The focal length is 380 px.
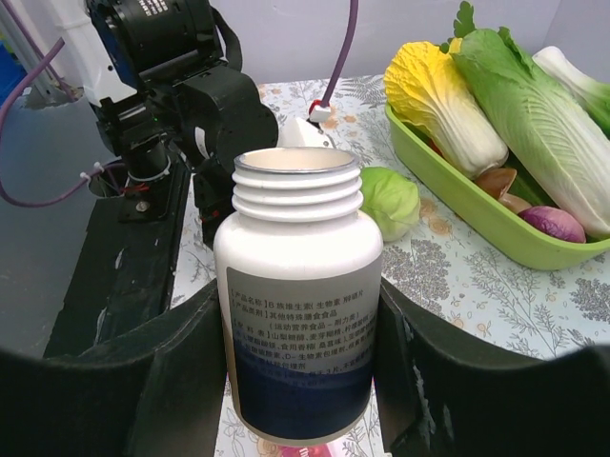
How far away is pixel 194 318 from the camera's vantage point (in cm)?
9.7

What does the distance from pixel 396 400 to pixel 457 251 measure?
40.9cm

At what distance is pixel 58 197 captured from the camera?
1.853 feet

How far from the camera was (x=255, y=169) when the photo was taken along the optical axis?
90 millimetres

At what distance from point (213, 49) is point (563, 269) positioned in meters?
0.456

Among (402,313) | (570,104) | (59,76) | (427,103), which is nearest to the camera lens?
(402,313)

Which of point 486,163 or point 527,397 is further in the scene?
point 486,163

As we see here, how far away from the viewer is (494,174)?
18.33 inches

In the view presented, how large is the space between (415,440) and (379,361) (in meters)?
0.036

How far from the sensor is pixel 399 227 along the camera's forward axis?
17.13 inches

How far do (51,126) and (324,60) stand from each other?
54.3 cm

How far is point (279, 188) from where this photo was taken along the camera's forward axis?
0.088 metres

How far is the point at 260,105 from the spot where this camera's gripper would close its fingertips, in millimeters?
165

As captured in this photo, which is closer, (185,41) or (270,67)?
(185,41)

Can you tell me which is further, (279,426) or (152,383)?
(279,426)

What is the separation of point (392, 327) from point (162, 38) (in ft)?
0.852

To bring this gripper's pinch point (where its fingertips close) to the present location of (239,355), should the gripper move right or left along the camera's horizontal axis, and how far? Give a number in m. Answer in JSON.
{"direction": "left", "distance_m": 0.017}

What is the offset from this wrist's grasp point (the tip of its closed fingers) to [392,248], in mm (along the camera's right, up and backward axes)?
(113, -1, -331)

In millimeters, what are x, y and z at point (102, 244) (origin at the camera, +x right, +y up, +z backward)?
(-274, -16, -503)

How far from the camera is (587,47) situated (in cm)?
69.7

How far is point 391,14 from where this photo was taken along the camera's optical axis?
726mm

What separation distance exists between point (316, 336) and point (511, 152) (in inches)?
18.72

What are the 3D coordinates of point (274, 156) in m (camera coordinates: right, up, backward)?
(-0.009, 0.022, -0.108)

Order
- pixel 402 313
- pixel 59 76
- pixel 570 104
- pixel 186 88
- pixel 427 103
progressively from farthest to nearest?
pixel 59 76 > pixel 427 103 > pixel 570 104 > pixel 186 88 > pixel 402 313

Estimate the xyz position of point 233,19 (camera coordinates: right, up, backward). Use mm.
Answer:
(-137, 404, -704)

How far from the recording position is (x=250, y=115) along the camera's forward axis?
26.5 centimetres

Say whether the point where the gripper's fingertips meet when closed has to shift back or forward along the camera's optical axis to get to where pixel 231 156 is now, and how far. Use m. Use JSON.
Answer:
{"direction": "forward", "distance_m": 0.119}
